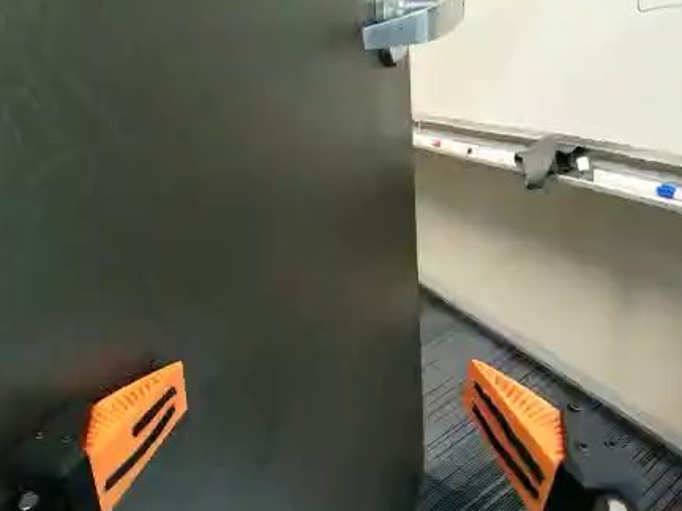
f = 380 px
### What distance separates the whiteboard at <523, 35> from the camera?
Approximately 80.2 cm

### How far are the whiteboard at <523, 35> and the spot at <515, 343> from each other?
Approximately 83.4 cm

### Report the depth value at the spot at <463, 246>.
Approximately 137.7 cm

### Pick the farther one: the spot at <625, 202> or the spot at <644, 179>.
The spot at <625, 202>

